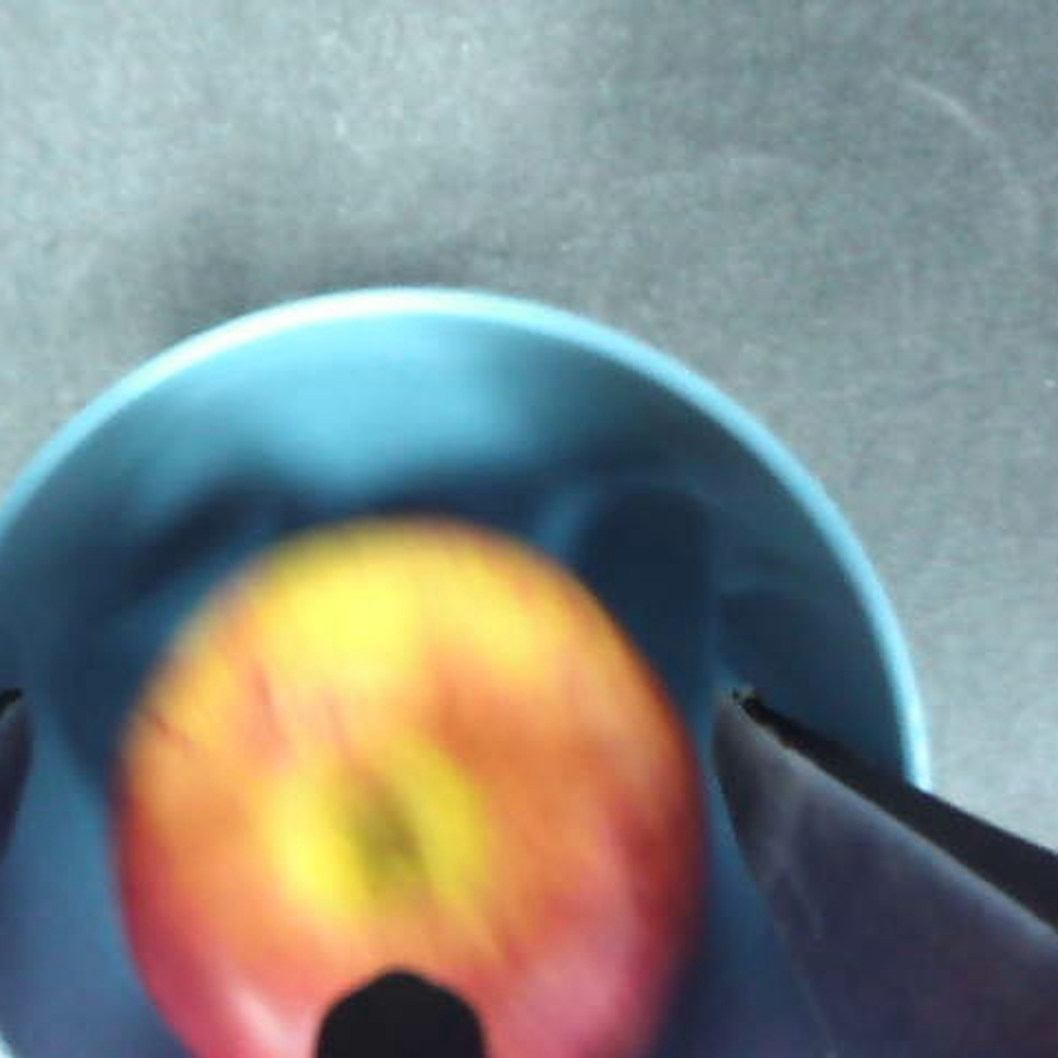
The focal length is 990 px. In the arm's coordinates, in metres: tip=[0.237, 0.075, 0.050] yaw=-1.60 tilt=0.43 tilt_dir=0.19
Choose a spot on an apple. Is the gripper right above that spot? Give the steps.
Apple: at (408, 792)
Where the gripper would land: (384, 717)
Gap right in the picture ≈ 0.005 m
Gap up in the picture ≈ -0.005 m
Picture right, in the arm's axes = (cos(yaw), sin(yaw)) = (cos(-1.60), sin(-1.60)) = (-0.029, -1.000)
Picture up, in the arm's axes = (-sin(yaw), cos(yaw)) = (1.000, -0.029)
Move = gap right × picture right + gap up × picture up = 0.005 × (-0.029, -1.000) + (-0.005) × (1.000, -0.029) = (-0.005, -0.005) m
Target = tip + move = (0.237, 0.075) + (-0.005, -0.005) = (0.232, 0.070) m
Distance to move = √((-0.005)² + (-0.005)²) = 0.007 m
Lined up (within 0.02 m)? 0.007 < 0.02, so yes
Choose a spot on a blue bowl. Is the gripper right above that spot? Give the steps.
Blue bowl: at (389, 389)
Where the gripper would land: (384, 717)
Gap right in the picture ≈ 0.000 m
Gap up in the picture ≈ 0.045 m
Picture right, in the arm's axes = (cos(yaw), sin(yaw)) = (cos(-1.60), sin(-1.60)) = (-0.029, -1.000)
Picture up, in the arm's axes = (-sin(yaw), cos(yaw)) = (1.000, -0.029)
Move = gap right × picture right + gap up × picture up = 0.000 × (-0.029, -1.000) + 0.045 × (1.000, -0.029) = (0.045, -0.001) m
Target = tip + move = (0.237, 0.075) + (0.045, -0.001) = (0.282, 0.074) m
Distance to move = √(0.045² + (-0.001)²) = 0.045 m
Lined up (within 0.02 m)? 0.045 ≥ 0.02, so no
